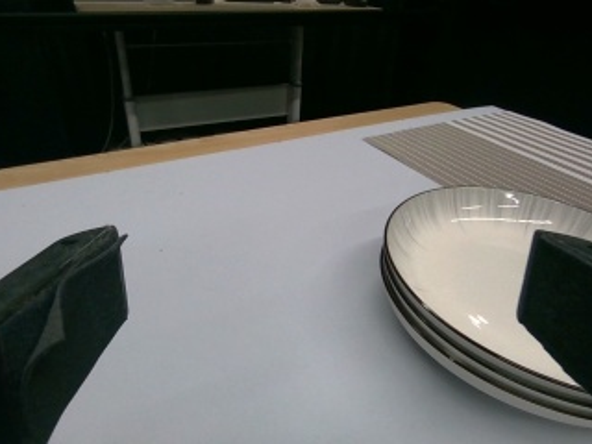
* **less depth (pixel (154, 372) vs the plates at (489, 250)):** Pixel (154, 372)
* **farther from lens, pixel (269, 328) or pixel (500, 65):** Pixel (500, 65)
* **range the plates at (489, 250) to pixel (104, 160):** 40.2 centimetres
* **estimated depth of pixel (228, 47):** 163.4 centimetres
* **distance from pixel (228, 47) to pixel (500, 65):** 104.2 centimetres
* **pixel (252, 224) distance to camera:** 34.2 centimetres
